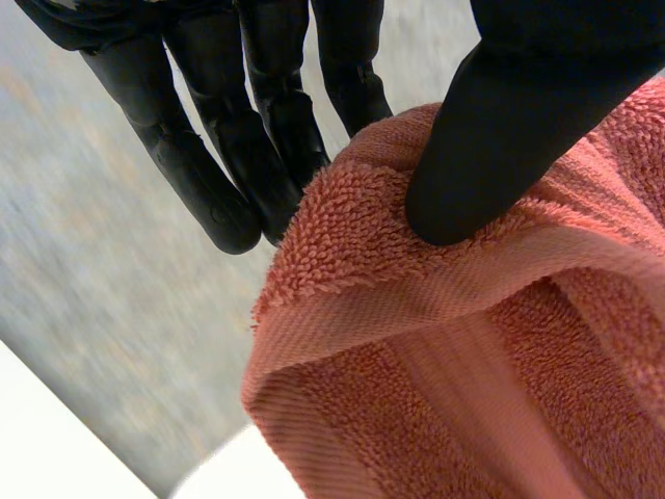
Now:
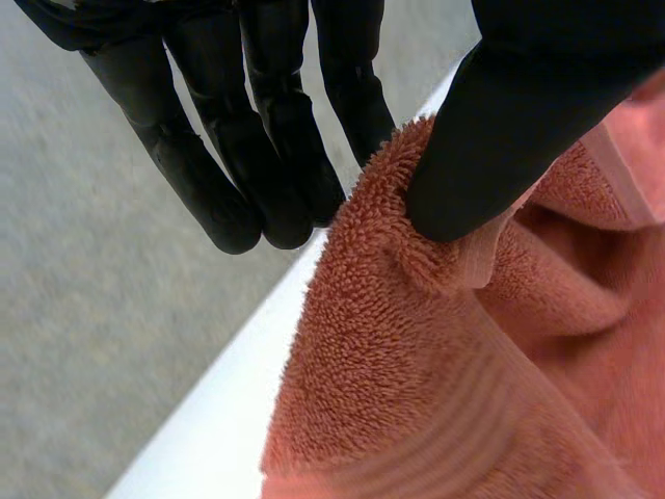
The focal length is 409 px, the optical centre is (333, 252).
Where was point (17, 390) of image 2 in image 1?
[172, 345]
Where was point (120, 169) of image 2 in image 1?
hidden
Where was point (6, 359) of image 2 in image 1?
[171, 315]
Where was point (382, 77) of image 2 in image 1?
hidden
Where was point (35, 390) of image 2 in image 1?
[185, 349]
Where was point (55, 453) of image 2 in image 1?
[187, 410]
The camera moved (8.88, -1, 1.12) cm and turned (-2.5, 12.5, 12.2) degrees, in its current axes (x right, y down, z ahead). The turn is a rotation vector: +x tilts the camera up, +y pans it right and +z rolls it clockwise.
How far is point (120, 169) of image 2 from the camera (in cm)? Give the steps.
Same point in image 1: hidden, so can't triangulate
Estimated depth ≈ 59.8 cm
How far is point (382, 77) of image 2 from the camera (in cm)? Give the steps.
Same point in image 1: hidden, so can't triangulate
Estimated depth ≈ 86.3 cm
